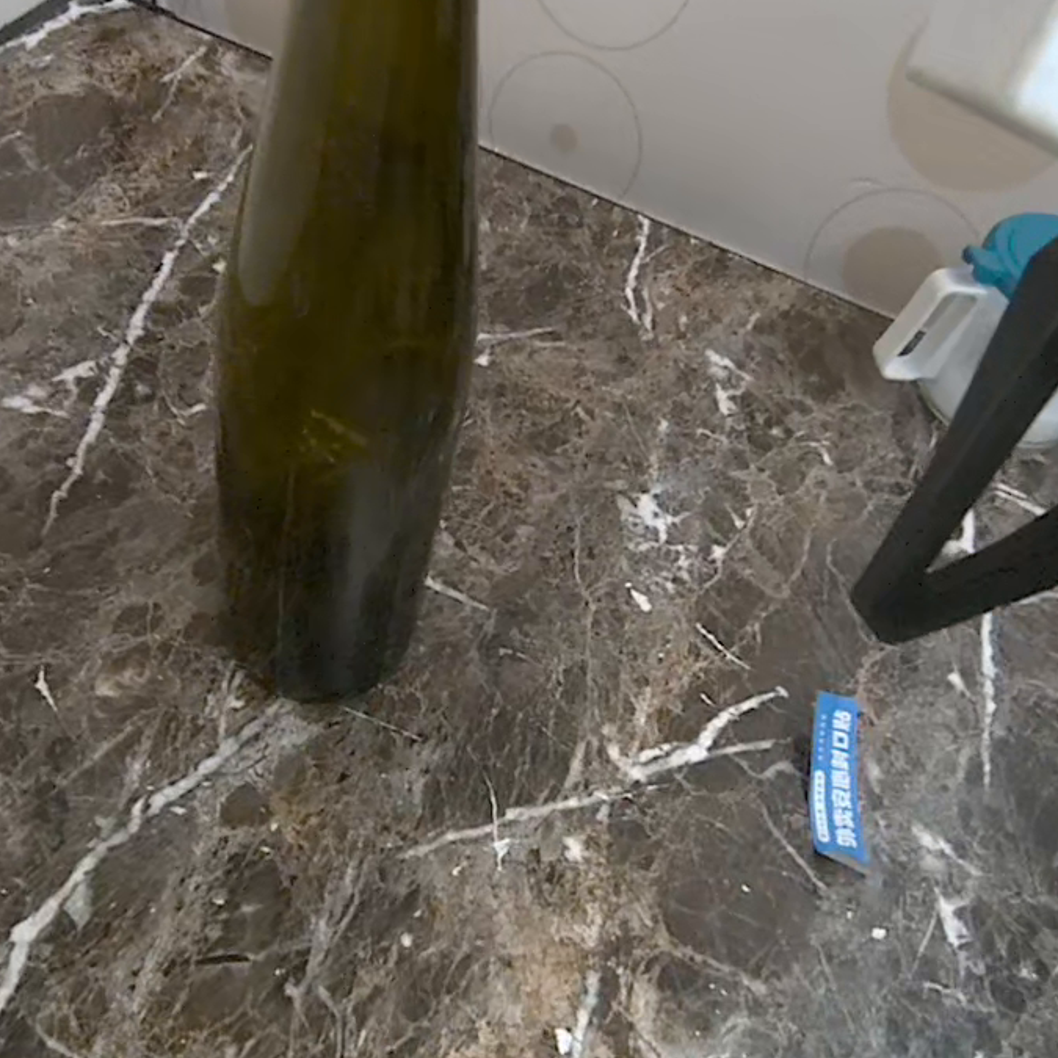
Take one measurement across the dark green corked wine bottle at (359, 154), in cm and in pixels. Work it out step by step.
Real size ≈ 5.2 cm
Edges: (256, 150), (473, 159)
Apparent size = √((473 - 256)² + (159 - 150)²) = 217 px
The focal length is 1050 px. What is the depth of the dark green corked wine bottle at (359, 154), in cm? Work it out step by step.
Depth = focal length · real size / apparent size = 1050 · 5.2 / 217 = 25.2 cm
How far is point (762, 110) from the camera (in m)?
0.62
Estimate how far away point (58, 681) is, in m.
0.38
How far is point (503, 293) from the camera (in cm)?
55.1
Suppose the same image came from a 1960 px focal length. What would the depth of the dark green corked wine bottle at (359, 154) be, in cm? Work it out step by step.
Depth = focal length · real size / apparent size = 1960 · 5.2 / 217 = 47.0 cm
